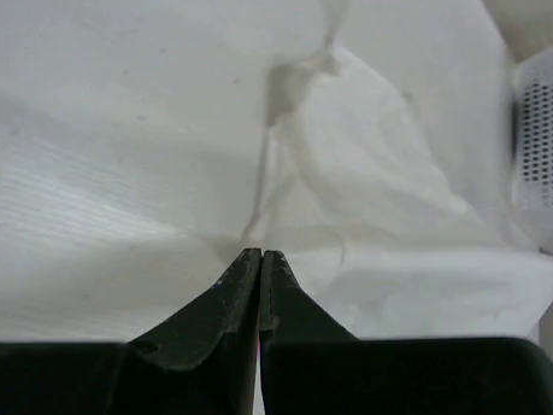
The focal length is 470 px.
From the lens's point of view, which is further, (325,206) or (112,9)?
(325,206)

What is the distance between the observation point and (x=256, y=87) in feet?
1.017

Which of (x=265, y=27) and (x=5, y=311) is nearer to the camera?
(x=5, y=311)

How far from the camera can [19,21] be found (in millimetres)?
203

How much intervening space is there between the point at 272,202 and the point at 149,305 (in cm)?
11.2

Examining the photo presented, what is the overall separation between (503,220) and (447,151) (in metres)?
0.196

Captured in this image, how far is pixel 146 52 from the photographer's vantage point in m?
0.250

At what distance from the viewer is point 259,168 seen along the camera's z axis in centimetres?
30.8

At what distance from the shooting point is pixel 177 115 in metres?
0.262

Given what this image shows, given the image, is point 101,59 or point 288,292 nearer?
point 288,292

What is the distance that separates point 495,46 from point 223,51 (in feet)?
1.855

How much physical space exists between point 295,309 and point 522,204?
0.694 m

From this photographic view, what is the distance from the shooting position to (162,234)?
0.818ft

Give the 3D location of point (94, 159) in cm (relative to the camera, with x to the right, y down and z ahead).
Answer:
(-8.7, -2.3, 22.4)

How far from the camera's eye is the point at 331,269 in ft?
1.110

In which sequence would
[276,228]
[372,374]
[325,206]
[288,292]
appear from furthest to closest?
[325,206] → [276,228] → [288,292] → [372,374]

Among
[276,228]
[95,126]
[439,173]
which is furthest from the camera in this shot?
[439,173]

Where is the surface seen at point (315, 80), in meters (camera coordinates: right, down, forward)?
(0.029, -0.097, 0.357)

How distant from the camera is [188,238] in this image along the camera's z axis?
262mm

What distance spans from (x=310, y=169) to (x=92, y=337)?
0.191 meters

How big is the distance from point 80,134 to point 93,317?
0.282 feet

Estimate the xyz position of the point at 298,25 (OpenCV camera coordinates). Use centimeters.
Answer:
(1.6, -13.5, 34.8)

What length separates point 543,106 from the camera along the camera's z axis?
2.303 ft
